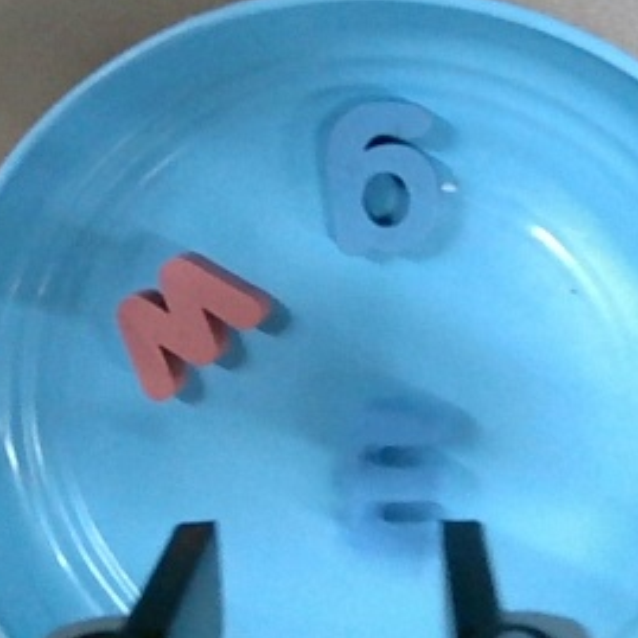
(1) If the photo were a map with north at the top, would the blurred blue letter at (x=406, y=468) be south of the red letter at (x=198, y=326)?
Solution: yes
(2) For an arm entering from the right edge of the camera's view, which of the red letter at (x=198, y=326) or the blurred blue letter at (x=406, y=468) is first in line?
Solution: the blurred blue letter
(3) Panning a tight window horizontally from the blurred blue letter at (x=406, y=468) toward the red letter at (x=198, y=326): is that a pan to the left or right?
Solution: left
